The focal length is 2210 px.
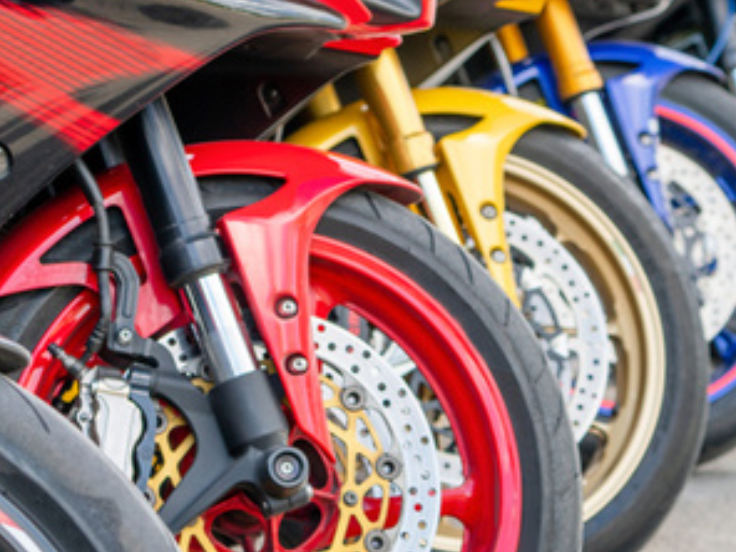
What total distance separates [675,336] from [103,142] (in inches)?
53.3

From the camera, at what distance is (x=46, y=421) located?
1.95m

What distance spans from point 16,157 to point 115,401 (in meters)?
0.32

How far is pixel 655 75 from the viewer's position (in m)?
4.43

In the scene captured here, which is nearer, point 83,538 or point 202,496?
point 83,538

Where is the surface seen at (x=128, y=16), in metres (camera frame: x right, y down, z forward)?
(-0.28, -0.31, 2.60)

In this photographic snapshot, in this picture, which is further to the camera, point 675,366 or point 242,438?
point 675,366

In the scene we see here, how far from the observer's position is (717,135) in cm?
462

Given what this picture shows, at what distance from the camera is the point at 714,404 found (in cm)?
481

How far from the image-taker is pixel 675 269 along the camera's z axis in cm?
374

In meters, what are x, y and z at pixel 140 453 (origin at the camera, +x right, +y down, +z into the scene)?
(-0.27, 0.21, 2.66)

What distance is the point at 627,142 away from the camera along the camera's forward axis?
435 cm

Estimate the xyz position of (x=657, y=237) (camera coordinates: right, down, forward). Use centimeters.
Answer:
(49, -6, 374)

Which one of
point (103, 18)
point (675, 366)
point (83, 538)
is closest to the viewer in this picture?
point (83, 538)

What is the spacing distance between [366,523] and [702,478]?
2.25 meters

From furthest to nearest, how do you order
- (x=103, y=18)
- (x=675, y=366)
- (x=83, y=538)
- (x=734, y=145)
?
(x=734, y=145) > (x=675, y=366) > (x=103, y=18) > (x=83, y=538)

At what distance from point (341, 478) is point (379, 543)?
0.32 ft

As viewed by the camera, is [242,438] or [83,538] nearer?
[83,538]

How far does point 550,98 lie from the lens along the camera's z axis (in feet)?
14.2

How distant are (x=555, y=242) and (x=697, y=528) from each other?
3.34 feet

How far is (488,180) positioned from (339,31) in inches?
31.4

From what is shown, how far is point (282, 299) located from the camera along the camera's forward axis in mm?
2713

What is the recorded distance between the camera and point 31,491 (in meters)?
1.90
